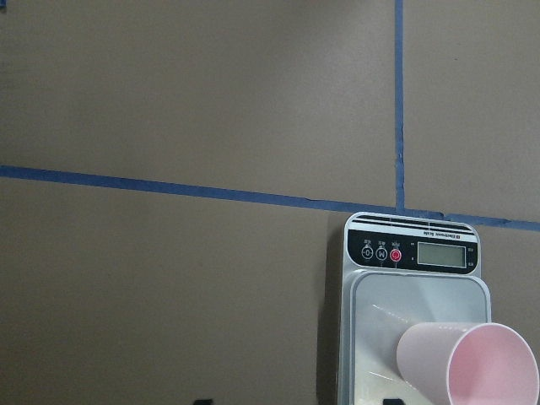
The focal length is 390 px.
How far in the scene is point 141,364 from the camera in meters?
0.338

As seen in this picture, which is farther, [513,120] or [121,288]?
[513,120]

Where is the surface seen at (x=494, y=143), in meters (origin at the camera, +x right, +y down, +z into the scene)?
(0.256, -0.070, 0.446)

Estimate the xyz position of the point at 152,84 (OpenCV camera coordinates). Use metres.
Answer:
(-0.113, -0.115, 0.375)

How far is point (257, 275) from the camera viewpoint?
1.211 feet

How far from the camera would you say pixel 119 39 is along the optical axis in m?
0.375

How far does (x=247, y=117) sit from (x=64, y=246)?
205 mm

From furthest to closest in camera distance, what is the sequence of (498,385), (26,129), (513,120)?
1. (513,120)
2. (26,129)
3. (498,385)

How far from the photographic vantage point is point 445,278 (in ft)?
1.216

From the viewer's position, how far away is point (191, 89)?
0.382m

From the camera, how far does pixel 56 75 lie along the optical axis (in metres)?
0.358

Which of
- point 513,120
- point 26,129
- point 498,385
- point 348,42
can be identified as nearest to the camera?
point 498,385

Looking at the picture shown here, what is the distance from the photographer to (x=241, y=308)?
36.2cm

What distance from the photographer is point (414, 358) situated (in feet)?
1.038

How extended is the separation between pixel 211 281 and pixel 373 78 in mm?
274

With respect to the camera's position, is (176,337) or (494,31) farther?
(494,31)

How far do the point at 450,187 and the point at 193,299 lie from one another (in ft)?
0.965

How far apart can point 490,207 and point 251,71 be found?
299 millimetres

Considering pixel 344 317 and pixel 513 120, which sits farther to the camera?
pixel 513 120

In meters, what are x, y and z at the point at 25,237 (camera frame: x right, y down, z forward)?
(-0.209, 0.028, 0.334)

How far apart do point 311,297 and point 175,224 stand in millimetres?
146

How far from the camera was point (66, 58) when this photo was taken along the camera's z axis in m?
0.362

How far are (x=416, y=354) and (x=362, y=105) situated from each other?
249 mm
